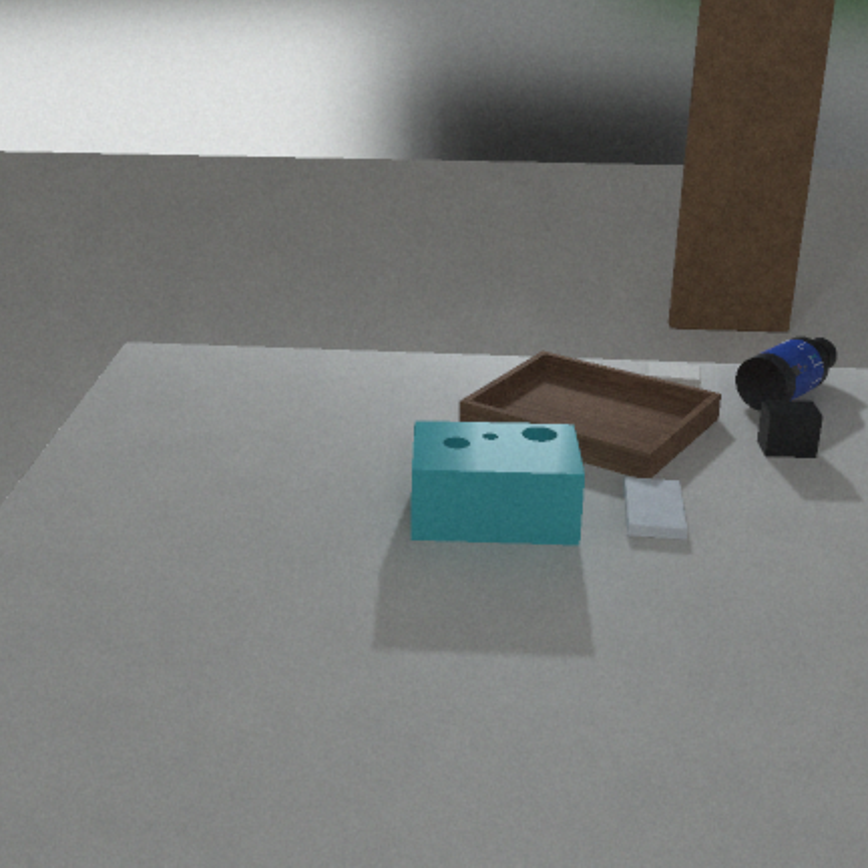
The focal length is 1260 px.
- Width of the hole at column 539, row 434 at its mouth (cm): 2.6
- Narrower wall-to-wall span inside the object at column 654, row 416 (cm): 12.9
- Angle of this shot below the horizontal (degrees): 25
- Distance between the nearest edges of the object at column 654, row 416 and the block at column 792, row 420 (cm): 4.2
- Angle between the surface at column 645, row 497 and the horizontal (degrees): 0
